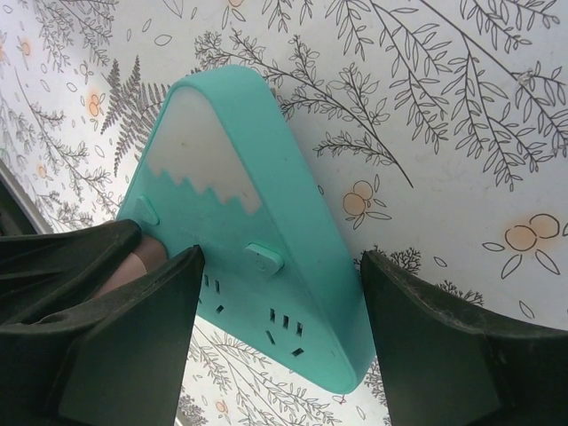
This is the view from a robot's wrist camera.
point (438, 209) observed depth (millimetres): 133
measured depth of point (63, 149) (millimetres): 251
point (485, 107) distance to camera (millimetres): 117
